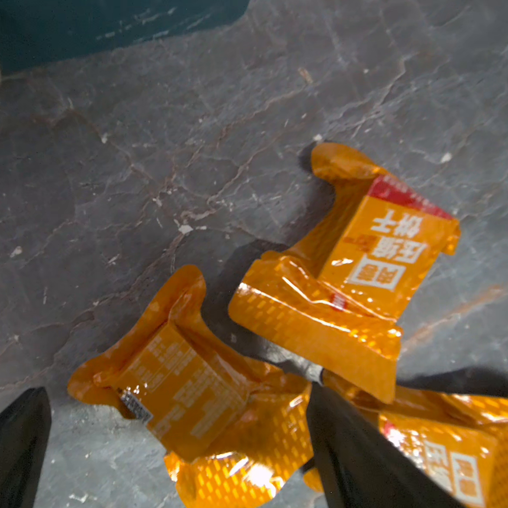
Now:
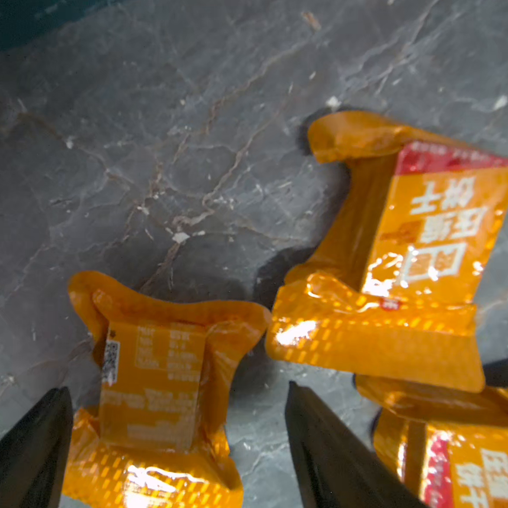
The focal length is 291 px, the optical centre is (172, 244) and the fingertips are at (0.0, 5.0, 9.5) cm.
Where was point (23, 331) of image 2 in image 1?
[35, 293]
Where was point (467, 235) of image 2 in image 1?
[407, 261]
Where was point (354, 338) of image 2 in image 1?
[302, 327]
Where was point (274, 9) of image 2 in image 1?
[278, 62]
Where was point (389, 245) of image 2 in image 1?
[349, 248]
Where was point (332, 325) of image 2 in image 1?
[287, 309]
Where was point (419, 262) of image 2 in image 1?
[367, 270]
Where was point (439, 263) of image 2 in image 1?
[382, 277]
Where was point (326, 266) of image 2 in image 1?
[297, 257]
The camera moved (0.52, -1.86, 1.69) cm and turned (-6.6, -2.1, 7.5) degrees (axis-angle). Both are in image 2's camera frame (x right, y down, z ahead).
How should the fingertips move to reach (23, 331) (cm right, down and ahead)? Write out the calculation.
Match in image 1: (35, 293)
Lens distortion: small
Corrected for the turn = (35, 293) rotated by (6.6, 2.1, -7.5) degrees = (55, 275)
Shift in y = 275 - 331 = -56 px
Pixels from centre = 275 - 244 = 31 px
Depth = (focal length × move down - pixels from centre × move ahead) / shift = (291 × (-1.86) - 31 × 1.69) / (-56) = (-541.26 - 52.39) / (-56) = -593.65 / (-56) = 10.6 cm
Right of the camera ≈ -5.5 cm
Down from the camera ≈ 3.0 cm
From the fingertips = (right, down, depth) - fingertips = (-5.5, 3.0, 10.6) - (0.0, 5.0, 9.5) = (-5.5, -2.0, 1.1) cm
Between the fingers? no
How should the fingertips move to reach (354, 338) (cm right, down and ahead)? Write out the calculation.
Match in image 1: (302, 327)
Lens distortion: small
Corrected for the turn = (302, 327) rotated by (6.6, 2.1, -7.5) degrees = (319, 275)
Shift in y = 275 - 338 = -63 px
Pixels from centre = 275 - 244 = 31 px
Depth = (focal length × move down - pixels from centre × move ahead) / shift = (291 × (-1.86) - 31 × 1.69) / (-63) = (-541.26 - 52.39) / (-63) = -593.65 / (-63) = 9.4 cm
Right of the camera = (x - centre x) × depth / focal length = (354 - 172) × 9.4 / 291 = 5.9 cm
Down from the camera = (y - centre y) × depth / focal length = (338 - 244) × 9.4 / 291 = 3.0 cm
From the fingertips = (right, down, depth) - fingertips = (5.9, 3.0, 9.4) - (0.0, 5.0, 9.5) = (5.9, -2.0, -0.1) cm
Between the fingers? no
